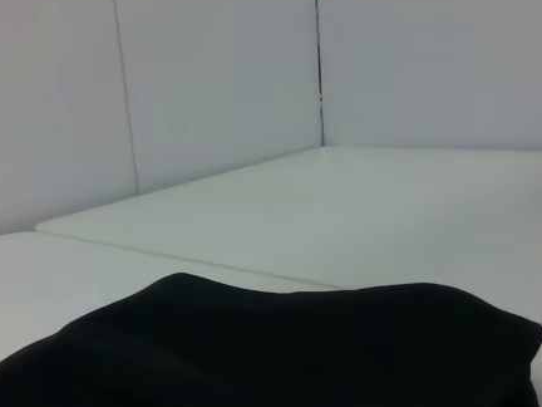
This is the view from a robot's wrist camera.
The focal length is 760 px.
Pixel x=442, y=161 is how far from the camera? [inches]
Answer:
The camera is 42.9 inches from pixel x=442, y=161.
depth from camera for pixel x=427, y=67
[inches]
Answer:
Its depth is about 45.2 inches.
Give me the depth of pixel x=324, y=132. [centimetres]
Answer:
Its depth is about 129.7 centimetres.
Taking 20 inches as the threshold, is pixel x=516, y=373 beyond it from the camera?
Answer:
no
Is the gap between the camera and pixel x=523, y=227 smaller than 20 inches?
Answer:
no
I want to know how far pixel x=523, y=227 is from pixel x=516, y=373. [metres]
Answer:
Straight line: 0.341 metres.
